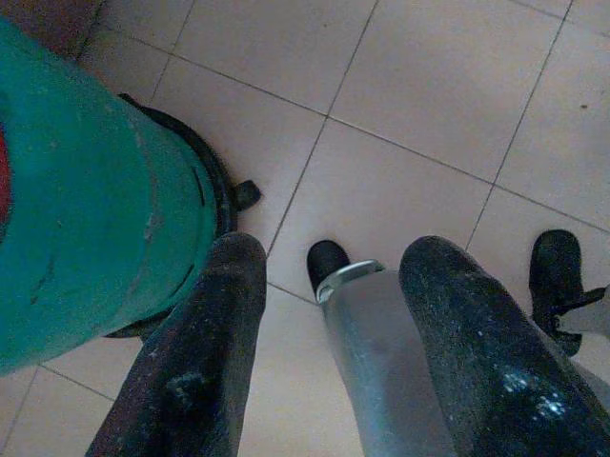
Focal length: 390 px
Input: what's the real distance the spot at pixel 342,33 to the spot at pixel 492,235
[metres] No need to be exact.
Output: about 0.41 metres
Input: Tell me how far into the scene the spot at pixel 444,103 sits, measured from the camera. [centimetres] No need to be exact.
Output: about 61 centimetres
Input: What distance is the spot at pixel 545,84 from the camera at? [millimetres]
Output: about 602 millimetres
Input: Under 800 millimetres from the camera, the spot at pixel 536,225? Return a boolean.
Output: true
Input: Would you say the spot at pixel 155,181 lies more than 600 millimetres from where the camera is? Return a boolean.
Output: false
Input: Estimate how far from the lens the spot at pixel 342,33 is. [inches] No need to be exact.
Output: about 24 inches
